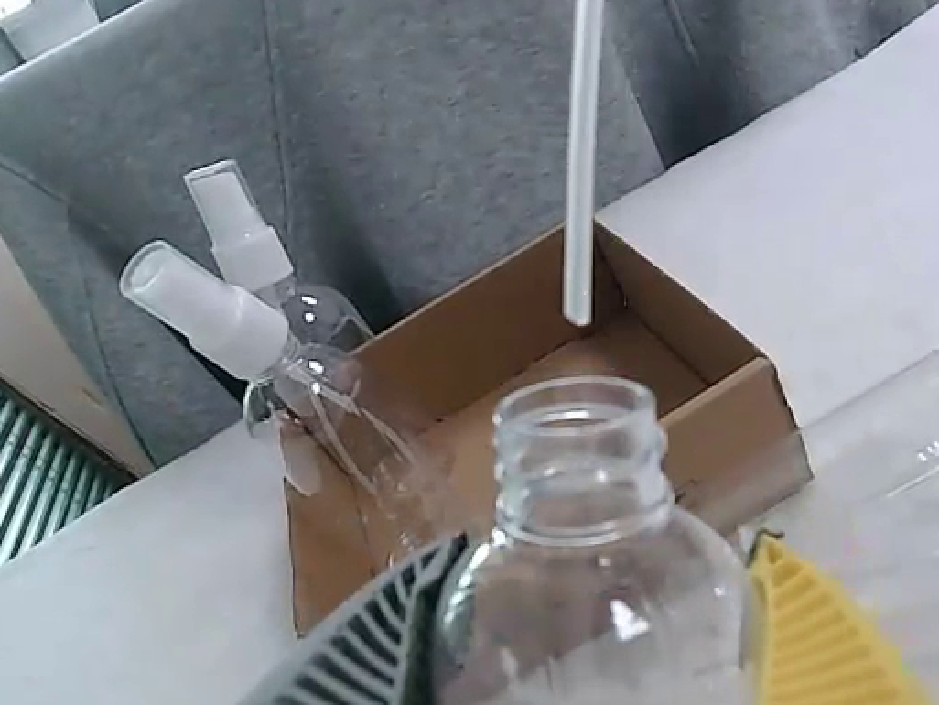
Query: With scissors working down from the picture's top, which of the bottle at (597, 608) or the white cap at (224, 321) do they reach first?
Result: the white cap
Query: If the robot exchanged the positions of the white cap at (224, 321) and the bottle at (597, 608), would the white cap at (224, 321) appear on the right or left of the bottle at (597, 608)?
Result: right
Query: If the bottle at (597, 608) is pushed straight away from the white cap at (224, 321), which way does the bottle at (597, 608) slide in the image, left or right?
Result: right
